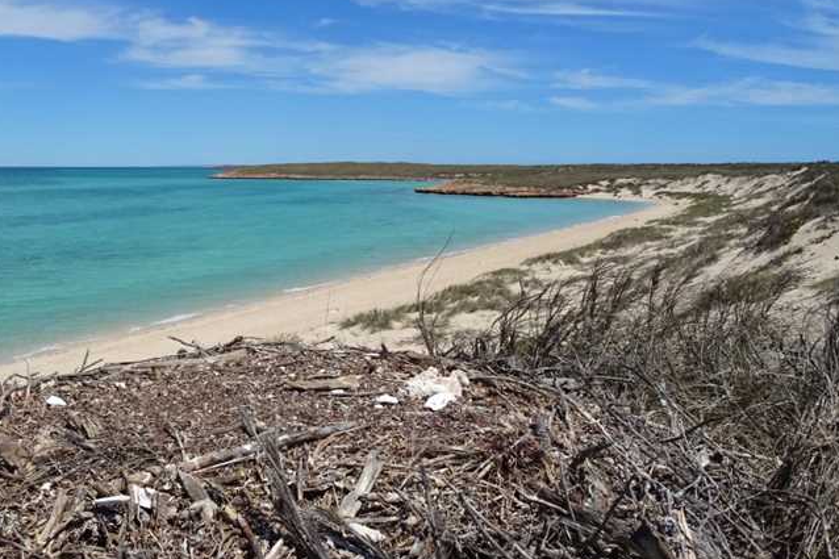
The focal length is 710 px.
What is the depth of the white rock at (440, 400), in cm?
369.7
